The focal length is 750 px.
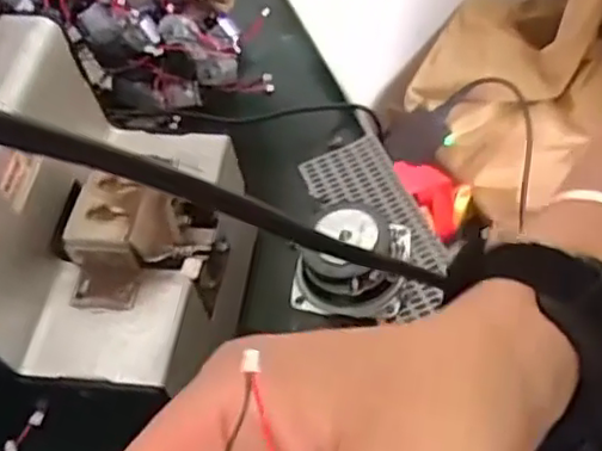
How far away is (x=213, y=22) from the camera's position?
480 millimetres

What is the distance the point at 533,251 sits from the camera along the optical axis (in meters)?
0.220

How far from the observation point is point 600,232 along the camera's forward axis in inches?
9.71

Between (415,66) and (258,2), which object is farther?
(415,66)

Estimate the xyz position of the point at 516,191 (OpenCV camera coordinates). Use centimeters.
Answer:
(27.5, -4.3, 94.6)

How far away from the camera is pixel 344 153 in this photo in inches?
16.96

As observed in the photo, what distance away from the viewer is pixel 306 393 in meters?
0.166

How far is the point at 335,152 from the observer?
1.417 ft

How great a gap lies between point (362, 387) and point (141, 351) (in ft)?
0.440

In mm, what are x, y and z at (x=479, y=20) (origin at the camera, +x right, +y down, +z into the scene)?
(239, -275, 991)

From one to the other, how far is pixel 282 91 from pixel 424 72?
0.517 metres

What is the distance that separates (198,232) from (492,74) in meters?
0.730

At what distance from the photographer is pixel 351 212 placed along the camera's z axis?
0.366 m

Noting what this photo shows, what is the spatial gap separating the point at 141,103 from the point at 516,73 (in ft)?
2.023

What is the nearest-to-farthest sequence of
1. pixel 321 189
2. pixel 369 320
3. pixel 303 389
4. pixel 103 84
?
1. pixel 303 389
2. pixel 369 320
3. pixel 321 189
4. pixel 103 84

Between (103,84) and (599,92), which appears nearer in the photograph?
(103,84)

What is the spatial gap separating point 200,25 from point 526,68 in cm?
59.6

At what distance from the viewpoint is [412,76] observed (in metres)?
0.980

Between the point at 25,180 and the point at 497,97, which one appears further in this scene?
the point at 497,97

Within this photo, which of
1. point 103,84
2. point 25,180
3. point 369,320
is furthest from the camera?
point 103,84

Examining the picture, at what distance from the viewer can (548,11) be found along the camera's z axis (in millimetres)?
1026

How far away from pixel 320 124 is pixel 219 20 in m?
0.105

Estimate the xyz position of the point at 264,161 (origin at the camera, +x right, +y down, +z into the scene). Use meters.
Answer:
(-0.021, -0.037, 0.435)
